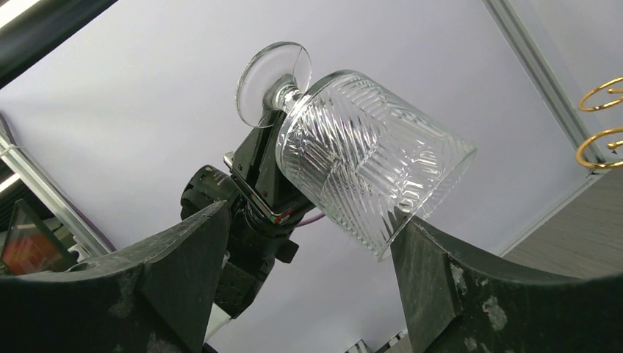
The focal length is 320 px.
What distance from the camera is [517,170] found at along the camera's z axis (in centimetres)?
77.5

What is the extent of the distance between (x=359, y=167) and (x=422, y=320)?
0.187ft

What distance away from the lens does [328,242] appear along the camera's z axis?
0.74 meters

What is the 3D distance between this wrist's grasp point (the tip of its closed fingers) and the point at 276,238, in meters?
0.19

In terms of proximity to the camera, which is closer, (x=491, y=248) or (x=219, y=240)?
(x=219, y=240)

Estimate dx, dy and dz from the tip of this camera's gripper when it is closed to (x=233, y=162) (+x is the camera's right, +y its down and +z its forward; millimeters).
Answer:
(-63, -29, 113)

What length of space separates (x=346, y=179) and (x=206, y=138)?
62.1 centimetres

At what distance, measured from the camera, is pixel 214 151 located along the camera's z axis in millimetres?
694

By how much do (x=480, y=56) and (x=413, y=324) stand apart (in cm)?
79.6

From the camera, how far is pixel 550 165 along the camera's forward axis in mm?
783

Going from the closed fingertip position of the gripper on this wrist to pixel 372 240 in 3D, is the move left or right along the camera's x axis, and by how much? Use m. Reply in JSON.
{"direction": "right", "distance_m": 0.026}

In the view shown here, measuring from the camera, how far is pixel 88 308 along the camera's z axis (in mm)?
57

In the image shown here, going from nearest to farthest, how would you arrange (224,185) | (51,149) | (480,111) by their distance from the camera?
(224,185), (51,149), (480,111)

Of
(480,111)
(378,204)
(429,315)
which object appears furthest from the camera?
(480,111)

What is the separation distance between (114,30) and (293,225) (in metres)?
0.63

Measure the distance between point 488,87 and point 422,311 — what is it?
79.0 centimetres

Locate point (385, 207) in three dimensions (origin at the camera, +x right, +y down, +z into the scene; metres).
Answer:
(0.027, 0.011, 0.119)

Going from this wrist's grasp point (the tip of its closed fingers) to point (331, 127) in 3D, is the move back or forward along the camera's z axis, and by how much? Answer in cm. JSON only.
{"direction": "back", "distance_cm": 2.0}

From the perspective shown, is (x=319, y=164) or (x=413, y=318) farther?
(x=319, y=164)

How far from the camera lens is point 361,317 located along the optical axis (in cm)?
76.1

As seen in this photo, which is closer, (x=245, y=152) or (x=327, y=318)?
(x=245, y=152)

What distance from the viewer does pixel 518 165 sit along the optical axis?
2.538 feet

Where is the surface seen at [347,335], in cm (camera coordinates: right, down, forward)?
(8.1, 38.1, 76.2)

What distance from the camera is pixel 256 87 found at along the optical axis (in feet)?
0.62

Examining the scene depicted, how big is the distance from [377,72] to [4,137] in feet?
2.58

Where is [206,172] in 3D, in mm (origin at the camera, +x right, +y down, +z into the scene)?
(-116, -5, 343)

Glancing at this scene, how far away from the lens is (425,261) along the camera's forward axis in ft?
0.33
